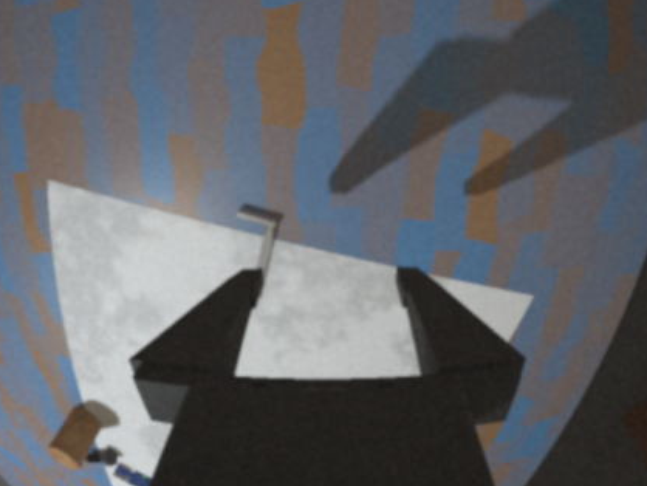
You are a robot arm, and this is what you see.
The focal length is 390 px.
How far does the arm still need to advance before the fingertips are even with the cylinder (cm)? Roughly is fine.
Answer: approximately 2 centimeters
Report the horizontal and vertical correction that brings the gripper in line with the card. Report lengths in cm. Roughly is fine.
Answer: 23 centimeters to the left and 32 centimeters down
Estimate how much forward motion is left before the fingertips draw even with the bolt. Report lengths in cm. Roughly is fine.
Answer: approximately 4 centimeters
